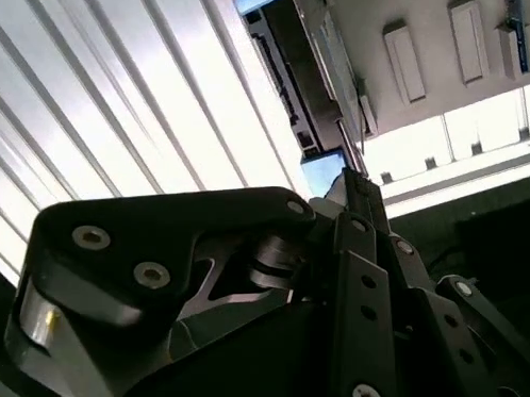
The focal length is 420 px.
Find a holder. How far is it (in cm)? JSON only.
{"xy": [465, 36], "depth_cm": 29.3}
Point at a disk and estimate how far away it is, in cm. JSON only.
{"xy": [318, 54], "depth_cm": 17.6}
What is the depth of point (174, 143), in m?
0.360
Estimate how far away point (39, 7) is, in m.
0.304
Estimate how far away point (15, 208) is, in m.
0.397
